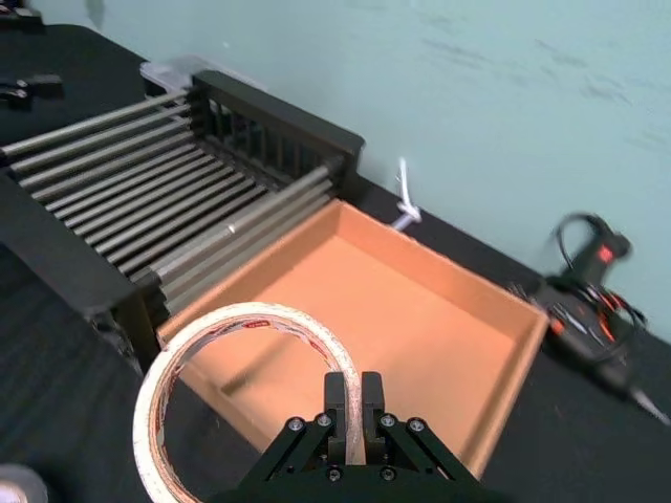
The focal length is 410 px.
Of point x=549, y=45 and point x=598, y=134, point x=598, y=134 is lower.
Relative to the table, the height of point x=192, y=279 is 61 mm.
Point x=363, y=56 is 126 mm above the table.
